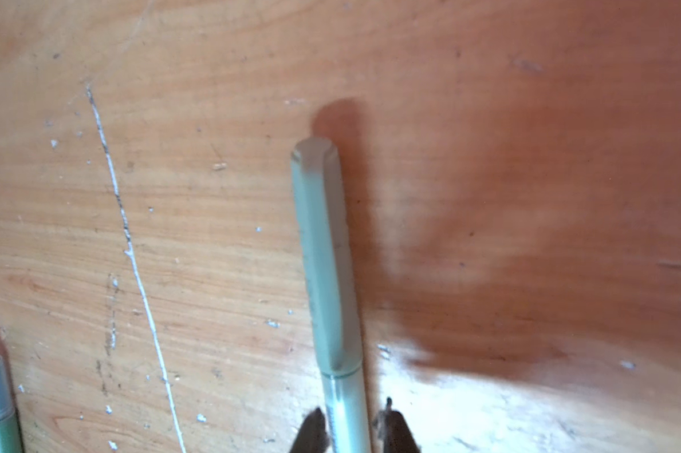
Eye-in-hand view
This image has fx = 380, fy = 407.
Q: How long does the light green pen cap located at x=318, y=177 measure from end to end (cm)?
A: It's about 6.1 cm long.
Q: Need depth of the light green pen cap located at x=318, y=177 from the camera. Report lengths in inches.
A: Maybe 3.7 in.
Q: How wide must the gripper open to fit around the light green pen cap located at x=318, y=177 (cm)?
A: Looks like 1.2 cm.
